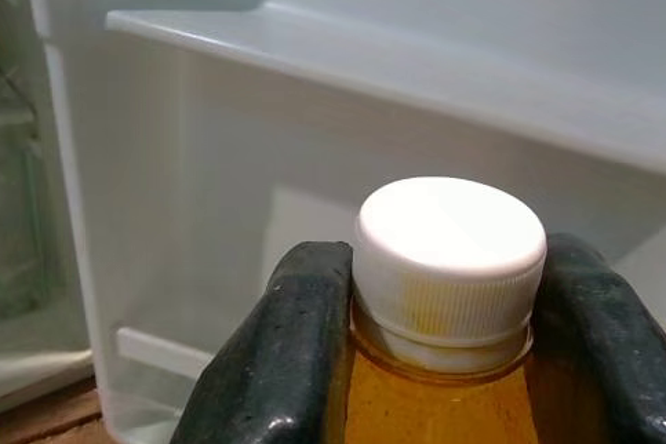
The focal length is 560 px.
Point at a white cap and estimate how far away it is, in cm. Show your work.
Pixel: (451, 250)
Endpoints: (353, 259), (535, 290)
Size in pixels = √((535 - 353)² + (290 - 259)²) = 185 px
Physical size ≈ 2.6 cm
Depth = focal length × physical size / size in pixels = 560 × 2.6 / 185 = 7.9 cm
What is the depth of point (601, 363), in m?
0.063
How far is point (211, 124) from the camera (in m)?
0.341
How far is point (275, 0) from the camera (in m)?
0.302
